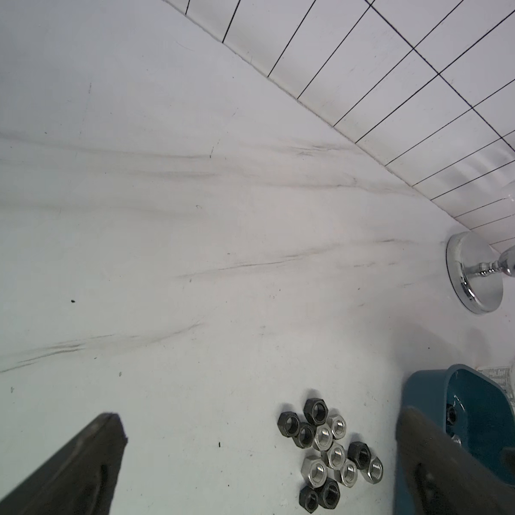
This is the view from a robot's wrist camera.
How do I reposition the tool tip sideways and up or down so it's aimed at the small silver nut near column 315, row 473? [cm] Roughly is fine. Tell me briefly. Just 7 cm to the right and 25 cm down.
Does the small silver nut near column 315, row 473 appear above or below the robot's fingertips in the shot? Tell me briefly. In the shot, the small silver nut near column 315, row 473 is below the robot's fingertips.
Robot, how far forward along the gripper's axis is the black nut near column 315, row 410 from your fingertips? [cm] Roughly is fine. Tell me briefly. I'd say 16 cm.
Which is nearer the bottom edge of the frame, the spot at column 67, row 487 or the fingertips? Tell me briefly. The spot at column 67, row 487 is nearer the bottom of the frame than the fingertips.
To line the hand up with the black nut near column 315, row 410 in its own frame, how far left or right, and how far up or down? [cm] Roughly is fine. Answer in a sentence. The gripper should go 8 cm to the right and 21 cm down.
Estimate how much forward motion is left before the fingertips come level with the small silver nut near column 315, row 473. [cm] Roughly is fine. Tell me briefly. 12 cm along the approach axis.
